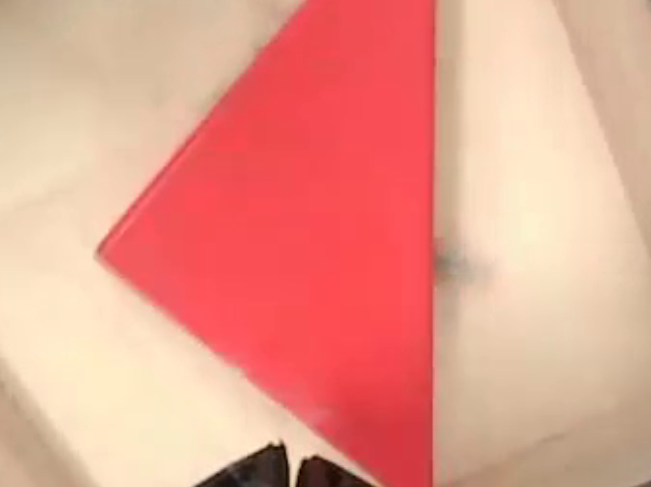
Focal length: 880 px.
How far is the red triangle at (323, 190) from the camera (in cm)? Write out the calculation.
True size ~ 4.1 cm
Opposite edges: (148, 189), (432, 192)
Size in pixels = sqrt((432 - 148)**2 + (192 - 189)**2) = 284 px
Distance from the camera = focal length * true size / size in pixels = 880 * 4.1 / 284 = 12.7 cm
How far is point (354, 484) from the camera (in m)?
0.114
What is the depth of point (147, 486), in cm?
14.9
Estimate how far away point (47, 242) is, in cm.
13.4
